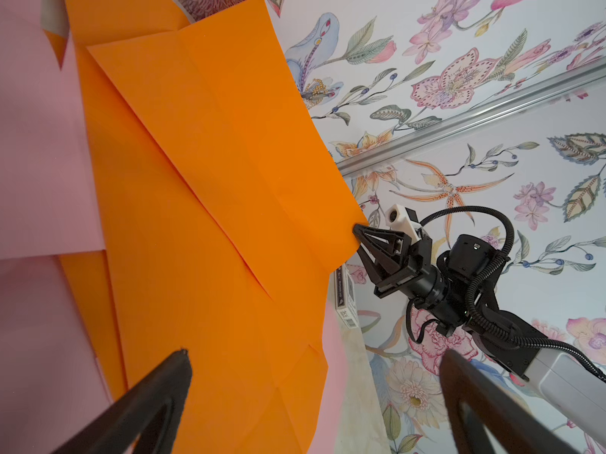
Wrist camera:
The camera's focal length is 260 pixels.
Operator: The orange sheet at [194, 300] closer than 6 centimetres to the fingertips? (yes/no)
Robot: No.
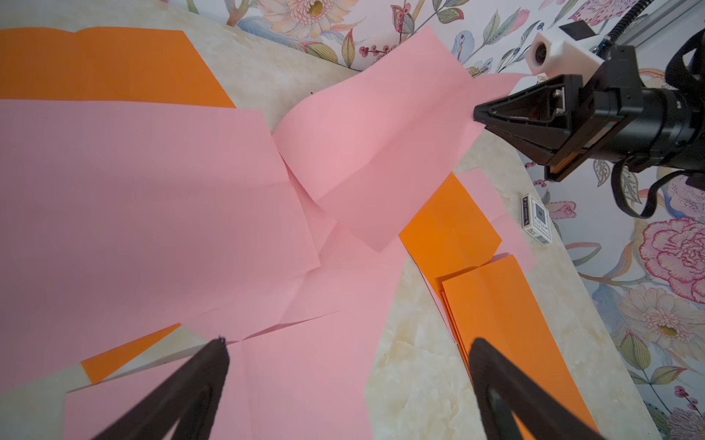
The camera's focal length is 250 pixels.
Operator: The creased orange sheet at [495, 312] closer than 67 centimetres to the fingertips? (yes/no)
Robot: Yes.
